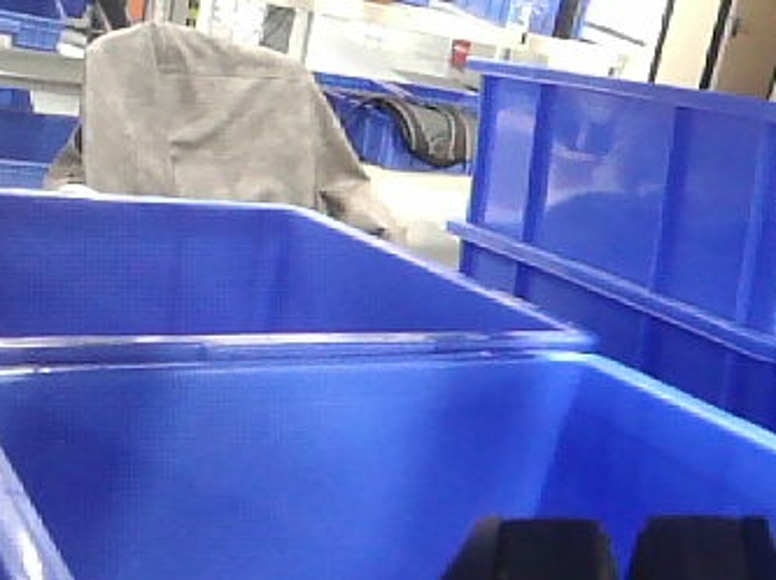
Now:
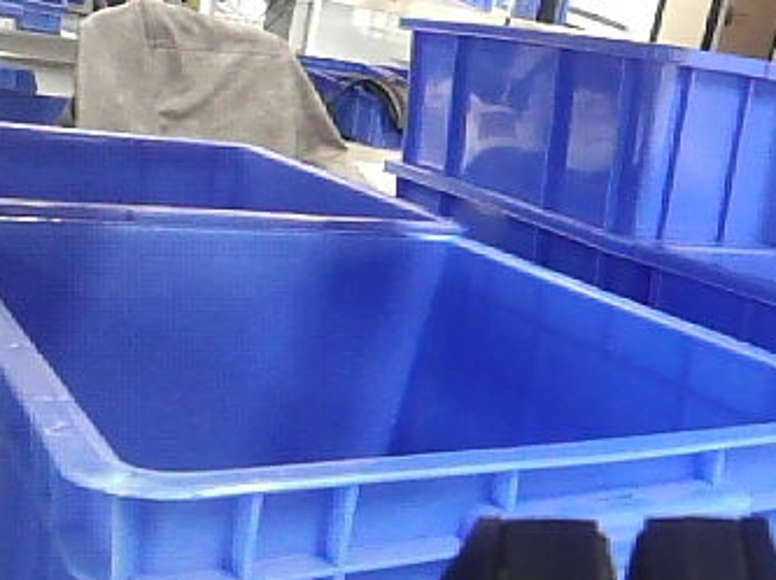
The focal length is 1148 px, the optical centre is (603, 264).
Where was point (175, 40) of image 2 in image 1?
[188, 65]
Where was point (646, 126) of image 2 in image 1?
out of view
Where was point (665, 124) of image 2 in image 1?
out of view
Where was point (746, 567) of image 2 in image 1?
on the gripper
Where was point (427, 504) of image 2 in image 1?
out of view
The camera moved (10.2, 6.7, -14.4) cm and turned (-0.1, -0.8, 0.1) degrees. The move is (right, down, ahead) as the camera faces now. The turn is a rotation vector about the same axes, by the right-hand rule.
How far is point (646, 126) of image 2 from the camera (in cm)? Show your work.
Match in image 1: out of view, so can't triangulate
Estimated depth ≈ 91.3 cm
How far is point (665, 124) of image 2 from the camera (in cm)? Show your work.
Match in image 1: out of view, so can't triangulate
Estimated depth ≈ 91.5 cm
